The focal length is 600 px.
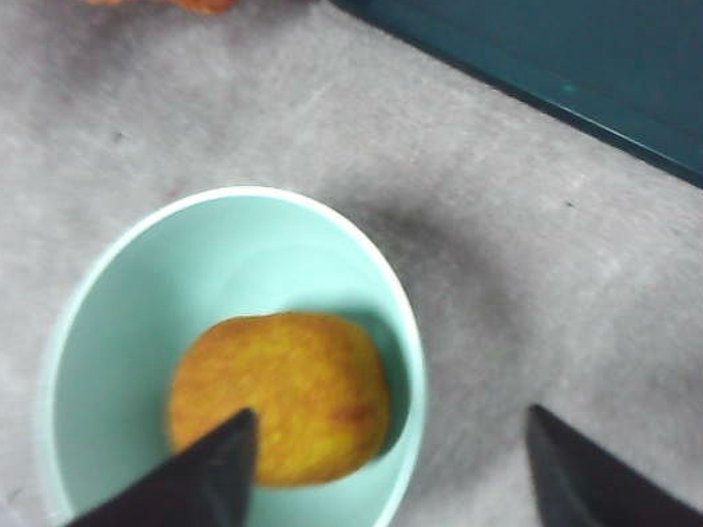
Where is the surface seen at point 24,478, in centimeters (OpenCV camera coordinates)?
(-13.5, 8.9, 25.8)

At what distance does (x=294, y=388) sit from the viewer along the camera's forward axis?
0.586 ft

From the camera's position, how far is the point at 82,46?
303 mm

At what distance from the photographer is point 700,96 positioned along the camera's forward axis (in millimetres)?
194

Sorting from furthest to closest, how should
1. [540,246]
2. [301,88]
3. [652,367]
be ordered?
[301,88], [540,246], [652,367]

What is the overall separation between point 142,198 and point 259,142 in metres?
0.06

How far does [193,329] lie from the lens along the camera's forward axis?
8.80 inches

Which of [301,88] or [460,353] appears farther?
[301,88]

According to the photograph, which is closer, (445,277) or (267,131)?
(445,277)

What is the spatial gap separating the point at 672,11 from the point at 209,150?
0.18 meters

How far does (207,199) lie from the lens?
0.635 ft

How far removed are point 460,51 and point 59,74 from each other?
0.20 meters

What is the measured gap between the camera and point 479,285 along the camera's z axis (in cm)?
21.0

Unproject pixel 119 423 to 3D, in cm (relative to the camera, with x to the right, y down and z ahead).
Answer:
(-7.5, 5.2, 20.1)

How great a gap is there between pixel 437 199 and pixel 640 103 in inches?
2.97

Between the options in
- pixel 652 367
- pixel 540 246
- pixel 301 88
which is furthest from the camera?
pixel 301 88

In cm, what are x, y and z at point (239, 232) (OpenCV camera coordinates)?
(-3.8, -1.1, 20.9)

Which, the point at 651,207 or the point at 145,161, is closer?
the point at 651,207

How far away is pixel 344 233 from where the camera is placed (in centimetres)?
17.6

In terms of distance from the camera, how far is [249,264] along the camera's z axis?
22.1cm

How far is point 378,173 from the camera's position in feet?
0.76

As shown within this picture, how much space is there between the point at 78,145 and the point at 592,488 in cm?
27.4

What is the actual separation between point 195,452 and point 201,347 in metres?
0.10
